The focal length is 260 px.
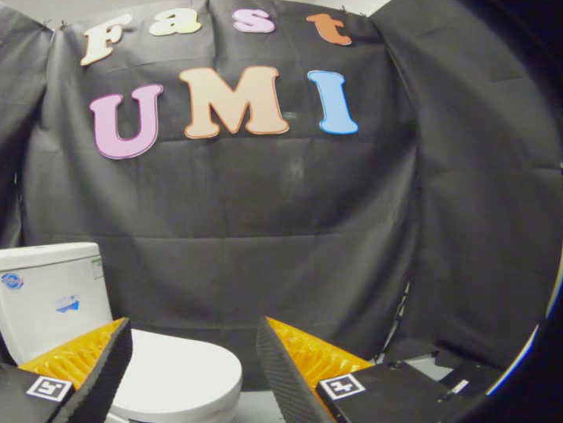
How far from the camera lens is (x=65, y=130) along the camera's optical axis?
2.314 ft

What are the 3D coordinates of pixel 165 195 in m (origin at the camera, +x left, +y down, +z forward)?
(0.379, -0.063, 0.791)

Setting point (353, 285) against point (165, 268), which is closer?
point (165, 268)

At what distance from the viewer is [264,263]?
0.848m

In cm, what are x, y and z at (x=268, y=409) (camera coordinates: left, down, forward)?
(-3.2, 75.0, 62.6)

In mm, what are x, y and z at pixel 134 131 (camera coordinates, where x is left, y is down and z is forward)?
(486, -331, 753)

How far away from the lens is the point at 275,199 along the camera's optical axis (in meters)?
0.853

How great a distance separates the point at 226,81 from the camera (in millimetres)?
779

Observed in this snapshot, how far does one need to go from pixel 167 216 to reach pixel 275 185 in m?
0.380

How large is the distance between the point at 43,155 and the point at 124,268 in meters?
0.626

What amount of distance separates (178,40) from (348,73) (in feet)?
2.234

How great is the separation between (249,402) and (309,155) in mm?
993

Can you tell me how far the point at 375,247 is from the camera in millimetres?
923

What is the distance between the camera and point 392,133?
91.2 centimetres

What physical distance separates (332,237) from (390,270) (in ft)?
0.990

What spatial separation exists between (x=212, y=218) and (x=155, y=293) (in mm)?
362

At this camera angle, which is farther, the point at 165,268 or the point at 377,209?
the point at 377,209

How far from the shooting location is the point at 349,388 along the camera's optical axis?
6.7 cm

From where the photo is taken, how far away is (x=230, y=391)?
32.8 centimetres

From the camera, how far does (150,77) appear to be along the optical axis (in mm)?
743
